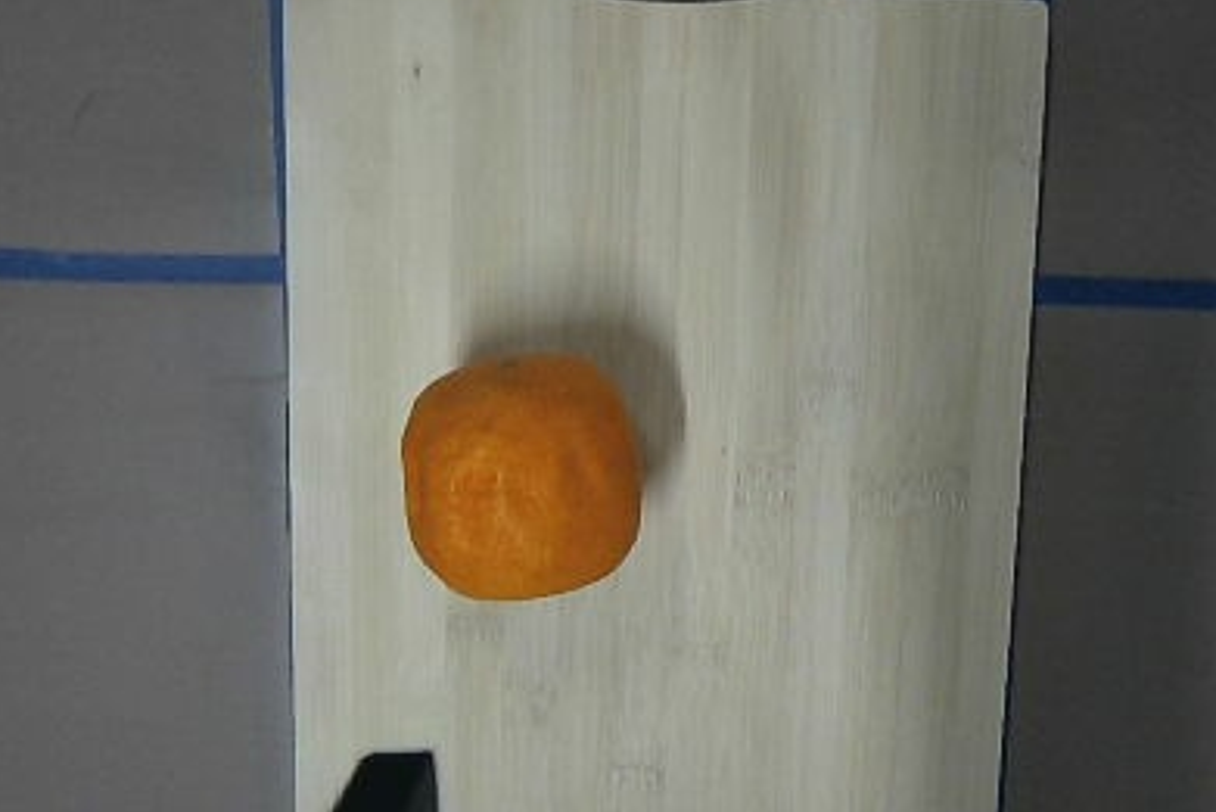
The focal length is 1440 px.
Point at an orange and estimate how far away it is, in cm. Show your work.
Location: (520, 462)
Opposite edges: (508, 360), (537, 595)
Size in the image = sqrt((537 - 508)^2 + (595 - 360)^2) = 237 px
Physical size ≈ 6.9 cm
Distance = focal length * physical size / size in the image = 1440 * 6.9 / 237 = 41.9 cm
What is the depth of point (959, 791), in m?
0.493
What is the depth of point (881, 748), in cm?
49.2
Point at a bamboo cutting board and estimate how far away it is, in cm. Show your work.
Location: (763, 203)
Opposite edges: (294, 454), (1018, 482)
Size in the image = sqrt((1018 - 294)^2 + (482 - 454)^2) = 725 px
Physical size ≈ 24.2 cm
Distance = focal length * physical size / size in the image = 1440 * 24.2 / 725 = 48.1 cm
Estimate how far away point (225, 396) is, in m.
0.495
